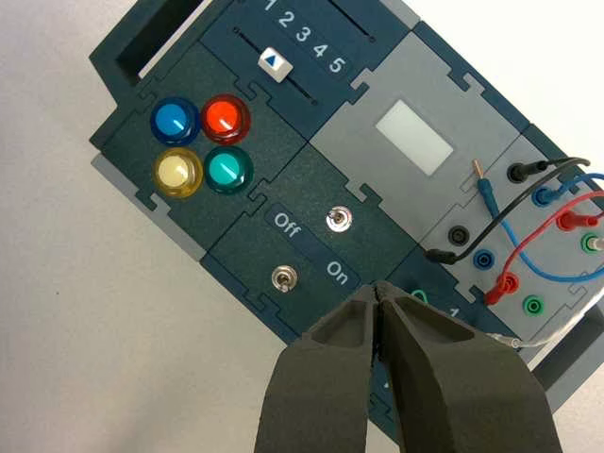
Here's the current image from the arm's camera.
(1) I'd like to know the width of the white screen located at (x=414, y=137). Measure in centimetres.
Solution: 2.5
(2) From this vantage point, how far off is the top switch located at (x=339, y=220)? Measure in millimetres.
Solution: 263
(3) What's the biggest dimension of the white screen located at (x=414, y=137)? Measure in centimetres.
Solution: 4.9
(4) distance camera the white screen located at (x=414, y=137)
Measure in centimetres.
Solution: 26.2
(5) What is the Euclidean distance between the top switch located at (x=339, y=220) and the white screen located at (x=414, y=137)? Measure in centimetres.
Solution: 7.3
